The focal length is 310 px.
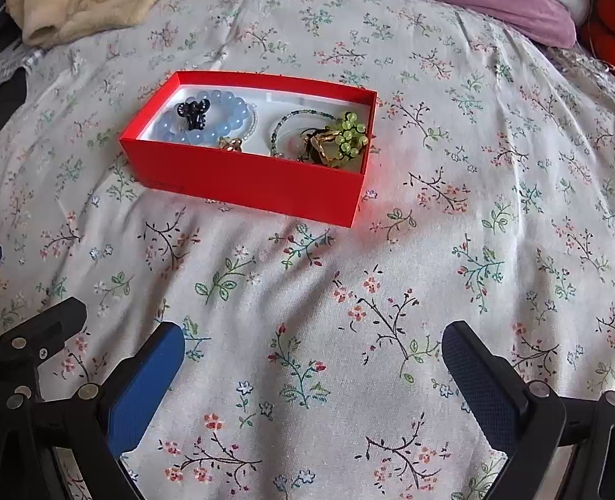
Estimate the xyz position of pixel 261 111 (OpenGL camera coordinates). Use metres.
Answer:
(-0.038, 0.112, -0.232)

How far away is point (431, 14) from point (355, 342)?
459 millimetres

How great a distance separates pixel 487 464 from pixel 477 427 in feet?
0.095

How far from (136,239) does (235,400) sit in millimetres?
143

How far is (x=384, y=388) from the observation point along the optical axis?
6.59 inches

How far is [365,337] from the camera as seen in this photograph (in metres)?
0.184

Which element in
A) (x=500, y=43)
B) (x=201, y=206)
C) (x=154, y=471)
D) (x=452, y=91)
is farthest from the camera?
(x=500, y=43)

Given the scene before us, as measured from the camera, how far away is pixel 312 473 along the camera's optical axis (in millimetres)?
141

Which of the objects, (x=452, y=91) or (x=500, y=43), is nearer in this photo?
(x=452, y=91)

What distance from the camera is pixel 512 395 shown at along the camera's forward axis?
2.41 inches

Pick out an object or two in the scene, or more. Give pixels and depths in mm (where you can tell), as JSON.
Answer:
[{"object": "thin green bead necklace", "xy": [285, 123]}, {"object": "floral bedspread", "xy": [426, 274], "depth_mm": 201}, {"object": "pale blue bead bracelet", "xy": [229, 123]}, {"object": "red open box", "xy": [245, 178], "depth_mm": 202}, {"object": "black hair clip", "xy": [193, 113], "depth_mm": 210}]

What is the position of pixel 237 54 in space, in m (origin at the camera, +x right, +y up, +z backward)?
(-0.090, 0.242, -0.325)

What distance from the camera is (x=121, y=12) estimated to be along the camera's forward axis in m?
0.348

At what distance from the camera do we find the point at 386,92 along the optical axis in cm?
28.6

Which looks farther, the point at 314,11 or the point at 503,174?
the point at 314,11

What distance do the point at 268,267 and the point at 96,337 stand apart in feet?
0.454

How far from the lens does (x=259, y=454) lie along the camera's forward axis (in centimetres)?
15.1

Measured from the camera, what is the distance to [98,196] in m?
0.223
